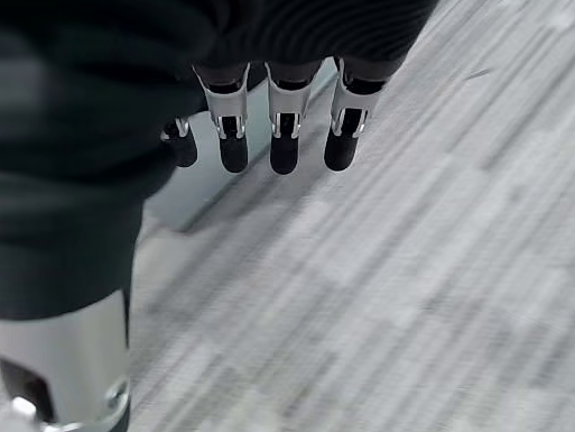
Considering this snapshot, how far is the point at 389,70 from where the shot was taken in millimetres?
117

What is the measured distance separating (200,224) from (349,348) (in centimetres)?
38.1

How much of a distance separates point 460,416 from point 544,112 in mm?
598

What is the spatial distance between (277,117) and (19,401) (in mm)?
127

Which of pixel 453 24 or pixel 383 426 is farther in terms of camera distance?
pixel 453 24

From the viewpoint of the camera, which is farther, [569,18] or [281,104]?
[569,18]

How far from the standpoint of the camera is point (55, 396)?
5.9 centimetres

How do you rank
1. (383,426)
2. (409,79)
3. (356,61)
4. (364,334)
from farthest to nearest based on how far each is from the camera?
(409,79), (364,334), (383,426), (356,61)

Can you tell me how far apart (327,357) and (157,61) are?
0.61 metres

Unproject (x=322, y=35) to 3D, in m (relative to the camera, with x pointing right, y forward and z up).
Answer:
(0.007, 0.074, 0.036)

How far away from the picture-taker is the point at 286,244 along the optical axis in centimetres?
69.9

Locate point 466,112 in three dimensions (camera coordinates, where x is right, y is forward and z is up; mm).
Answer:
(363, 781, 209)

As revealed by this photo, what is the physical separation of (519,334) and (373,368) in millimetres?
231

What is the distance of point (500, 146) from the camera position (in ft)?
2.42

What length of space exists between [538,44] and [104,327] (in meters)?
1.03

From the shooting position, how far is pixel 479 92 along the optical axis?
79.8cm

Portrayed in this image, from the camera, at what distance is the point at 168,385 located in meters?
0.61

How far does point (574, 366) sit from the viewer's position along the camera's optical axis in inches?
22.03

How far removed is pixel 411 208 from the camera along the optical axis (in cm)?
70.2

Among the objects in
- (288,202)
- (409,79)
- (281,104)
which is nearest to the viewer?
(281,104)

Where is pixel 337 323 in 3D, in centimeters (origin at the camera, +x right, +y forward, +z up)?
(8.7, 62.2, -18.8)

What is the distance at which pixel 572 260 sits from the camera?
629mm

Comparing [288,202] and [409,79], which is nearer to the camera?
[288,202]
